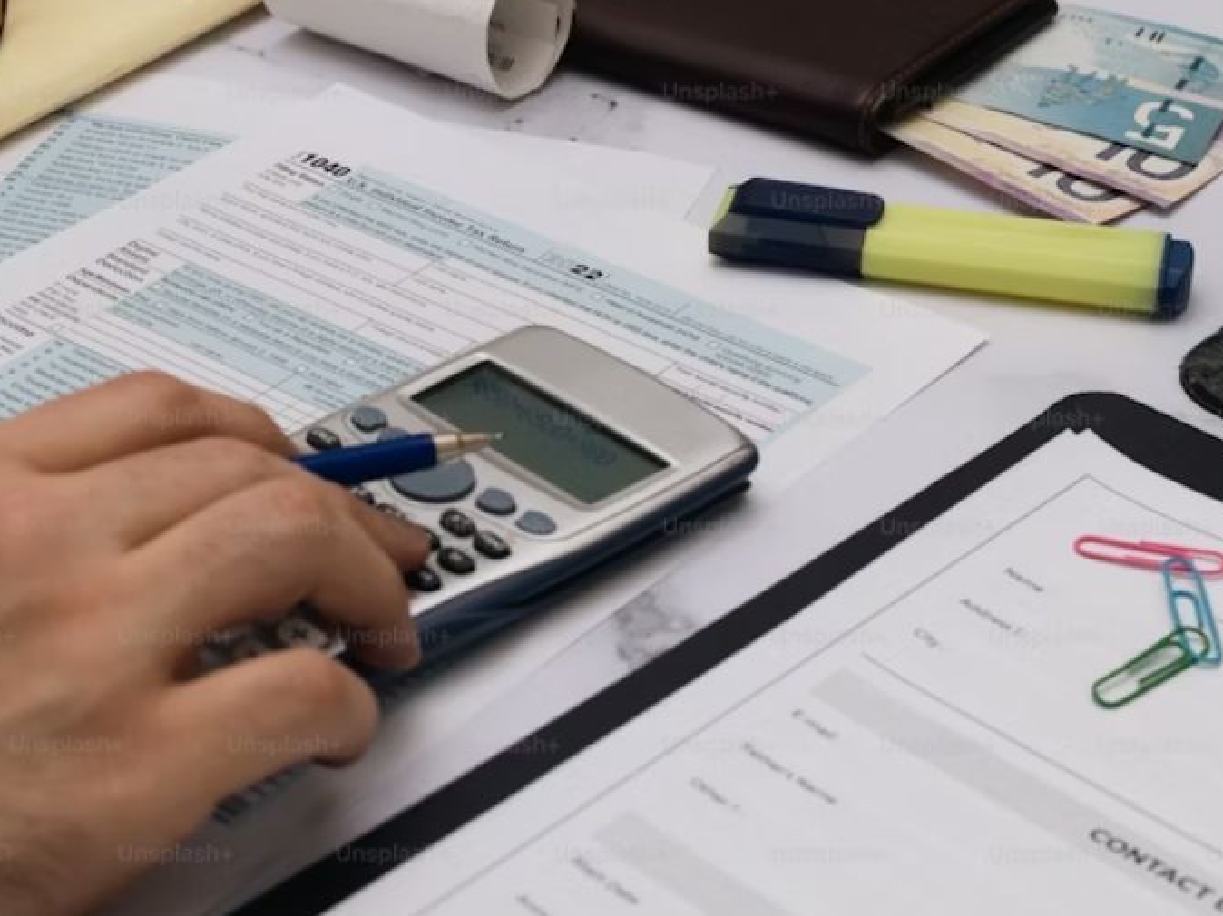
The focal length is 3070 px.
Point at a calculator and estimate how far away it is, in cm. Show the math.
Location: (528, 483)
Endpoints: (211, 653), (708, 409)
Size in pixels = √((708 - 211)² + (653 - 409)²) = 554 px
Real size ≈ 11.7 cm
Distance from the camera = focal length · real size / size in pixels = 3070 · 11.7 / 554 = 64.8 cm
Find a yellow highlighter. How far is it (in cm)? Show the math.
Location: (951, 251)
Endpoints: (717, 220), (1191, 280)
Size in pixels = √((1191 - 717)² + (280 - 220)²) = 478 px
Real size ≈ 11.2 cm
Distance from the camera = focal length · real size / size in pixels = 3070 · 11.2 / 478 = 71.9 cm
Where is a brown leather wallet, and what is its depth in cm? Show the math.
Location: (795, 19)
Endpoints: (577, 6), (1044, 24)
Size in pixels = √((1044 - 577)² + (24 - 6)²) = 467 px
Real size ≈ 12.2 cm
Distance from the camera = focal length · real size / size in pixels = 3070 · 12.2 / 467 = 80.2 cm
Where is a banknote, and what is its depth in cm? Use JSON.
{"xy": [1115, 158], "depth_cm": 75.3}
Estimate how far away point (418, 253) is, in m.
0.743
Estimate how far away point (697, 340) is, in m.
0.707
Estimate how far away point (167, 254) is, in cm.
74.7
